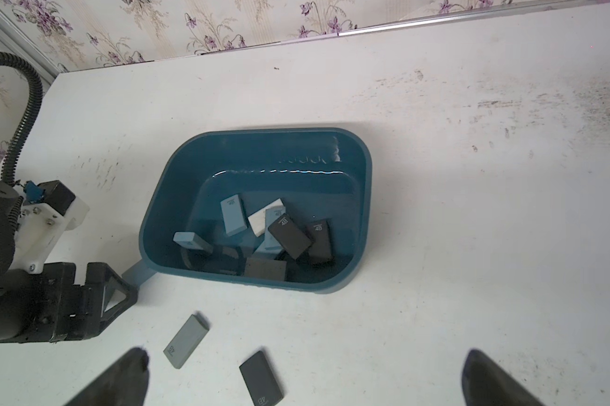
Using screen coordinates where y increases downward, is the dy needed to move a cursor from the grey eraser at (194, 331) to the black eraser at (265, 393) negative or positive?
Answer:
positive
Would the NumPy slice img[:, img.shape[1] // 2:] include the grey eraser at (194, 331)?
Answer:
no
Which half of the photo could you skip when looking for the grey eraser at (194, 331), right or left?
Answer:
right
